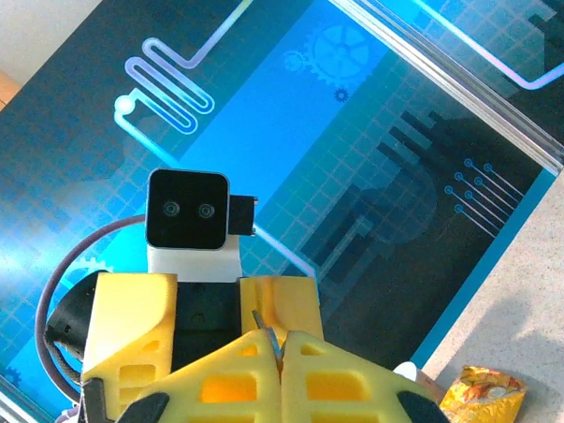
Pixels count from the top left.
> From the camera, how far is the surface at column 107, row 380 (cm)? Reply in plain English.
Along the camera's viewing axis, the surface at column 107, row 380 is 10.3 cm out.
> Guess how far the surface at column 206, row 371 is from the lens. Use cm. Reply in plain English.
Relative to the camera, the surface at column 206, row 371 sits at a depth of 7.1 cm.
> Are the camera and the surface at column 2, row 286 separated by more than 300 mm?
Yes
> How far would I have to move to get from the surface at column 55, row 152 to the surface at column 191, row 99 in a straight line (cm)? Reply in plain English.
The surface at column 55, row 152 and the surface at column 191, row 99 sit about 28.9 cm from each other.
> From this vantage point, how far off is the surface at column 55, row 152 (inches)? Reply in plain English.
Measured from the camera, the surface at column 55, row 152 is 28.3 in away.
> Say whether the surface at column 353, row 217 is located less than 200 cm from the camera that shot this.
Yes
